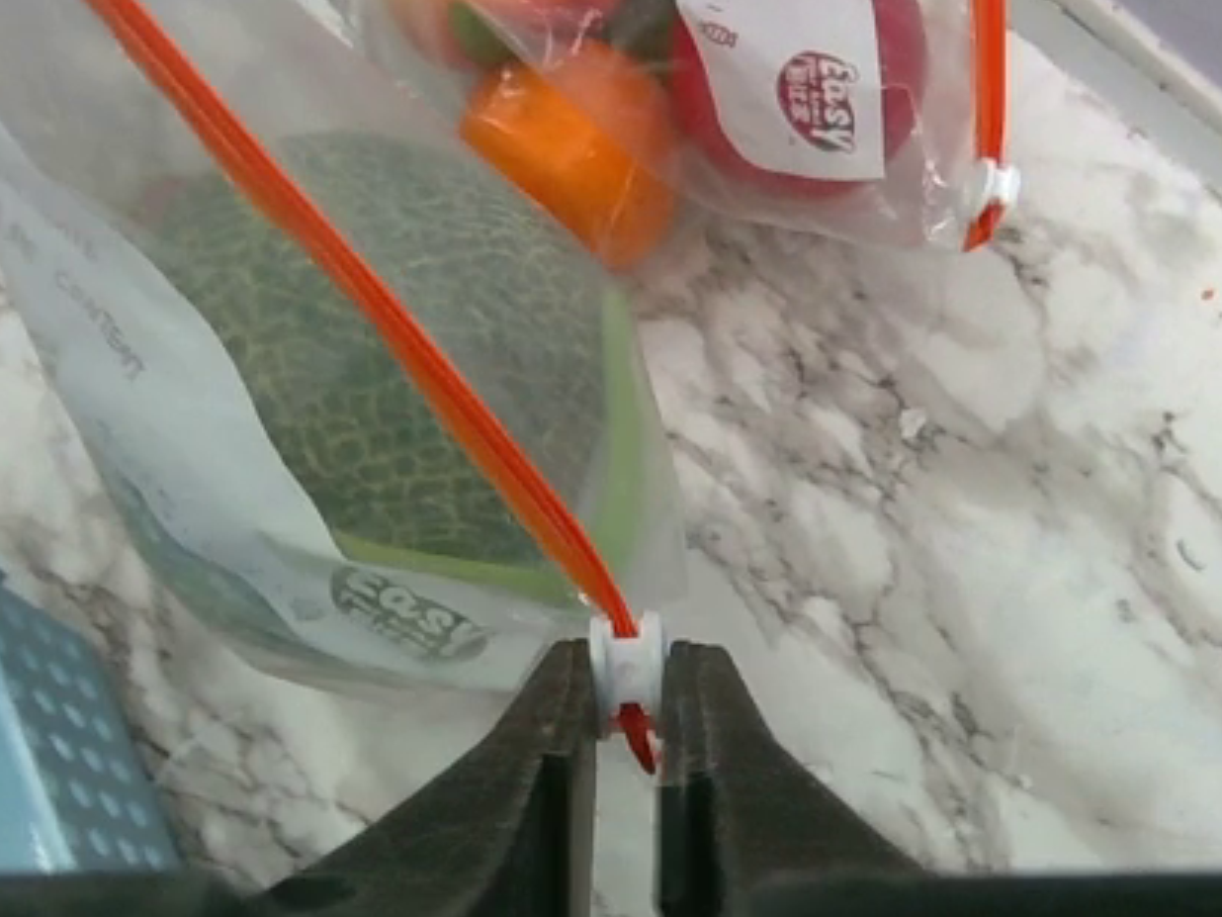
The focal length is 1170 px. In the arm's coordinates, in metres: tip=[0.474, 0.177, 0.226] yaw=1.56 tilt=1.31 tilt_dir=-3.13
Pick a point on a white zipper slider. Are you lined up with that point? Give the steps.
White zipper slider: at (624, 663)
Spot straight below the gripper: (637, 662)
Offset right in the picture ≈ -0.001 m
Offset up in the picture ≈ -0.001 m
Picture right, in the arm's axes = (cos(yaw), sin(yaw)) = (cos(1.56), sin(1.56)) = (0.011, 1.000)
Picture up, in the arm's axes = (-sin(yaw), cos(yaw)) = (-1.000, 0.011)
Move = offset right · picture right + offset up · picture up = -0.001 · (0.011, 1.000) + (-0.001) · (-1.000, 0.011) = (0.001, -0.001) m
Target = tip + move = (0.474, 0.177) + (0.001, -0.001) = (0.475, 0.176) m
Length of the move = √(0.001² + (-0.001)²) = 0.001 m
Lined up (within 0.02 m)? 0.001 < 0.02, so yes
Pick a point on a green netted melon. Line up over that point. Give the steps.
Green netted melon: at (336, 390)
Spot straight below the gripper: (637, 662)
Offset right in the picture ≈ -0.050 m
Offset up in the picture ≈ 0.051 m
Picture right, in the arm's axes = (cos(yaw), sin(yaw)) = (cos(1.56), sin(1.56)) = (0.011, 1.000)
Picture up, in the arm's axes = (-sin(yaw), cos(yaw)) = (-1.000, 0.011)
Move = offset right · picture right + offset up · picture up = -0.050 · (0.011, 1.000) + 0.051 · (-1.000, 0.011) = (-0.052, -0.049) m
Target = tip + move = (0.474, 0.177) + (-0.052, -0.049) = (0.422, 0.128) m
Length of the move = √((-0.052)² + (-0.049)²) = 0.071 m
Lined up to begin with (within 0.02 m)? 0.071 ≥ 0.02, so no
